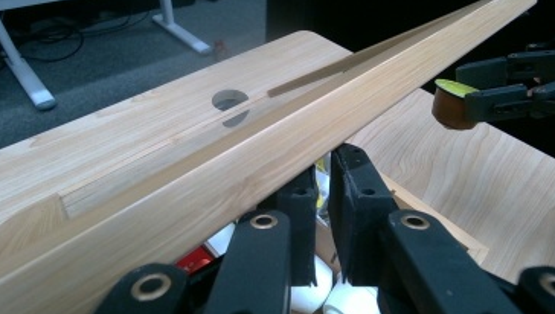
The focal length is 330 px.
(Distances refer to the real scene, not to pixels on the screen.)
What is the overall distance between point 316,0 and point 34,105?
1192mm

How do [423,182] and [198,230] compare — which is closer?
[198,230]

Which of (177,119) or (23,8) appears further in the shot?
(23,8)

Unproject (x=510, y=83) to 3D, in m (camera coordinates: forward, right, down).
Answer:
(0.290, 0.211, -0.067)

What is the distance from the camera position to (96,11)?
1.91 metres

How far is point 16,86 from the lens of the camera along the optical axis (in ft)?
4.68

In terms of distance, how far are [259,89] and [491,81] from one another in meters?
0.29

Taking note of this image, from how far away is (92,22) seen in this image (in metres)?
1.86

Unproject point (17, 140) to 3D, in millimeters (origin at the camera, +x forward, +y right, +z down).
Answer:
(1224, -947, -59)

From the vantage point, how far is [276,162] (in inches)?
3.15

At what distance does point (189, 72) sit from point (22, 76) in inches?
26.94

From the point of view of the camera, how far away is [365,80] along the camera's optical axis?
9.3cm

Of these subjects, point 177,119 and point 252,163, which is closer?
point 252,163

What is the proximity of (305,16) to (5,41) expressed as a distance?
49.47 inches

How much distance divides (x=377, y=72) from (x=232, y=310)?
75 millimetres

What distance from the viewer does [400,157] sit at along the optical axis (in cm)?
40.4

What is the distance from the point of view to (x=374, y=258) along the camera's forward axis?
0.08m

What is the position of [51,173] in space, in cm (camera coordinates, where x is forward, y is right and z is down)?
(34.7, -23.4, 1.6)

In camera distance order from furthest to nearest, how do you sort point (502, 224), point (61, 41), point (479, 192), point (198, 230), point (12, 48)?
1. point (61, 41)
2. point (12, 48)
3. point (479, 192)
4. point (502, 224)
5. point (198, 230)

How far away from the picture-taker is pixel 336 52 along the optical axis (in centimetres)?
57.1

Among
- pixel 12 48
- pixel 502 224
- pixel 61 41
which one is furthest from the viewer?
pixel 61 41

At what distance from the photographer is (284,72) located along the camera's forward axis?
513 mm

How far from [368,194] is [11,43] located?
1.84 metres
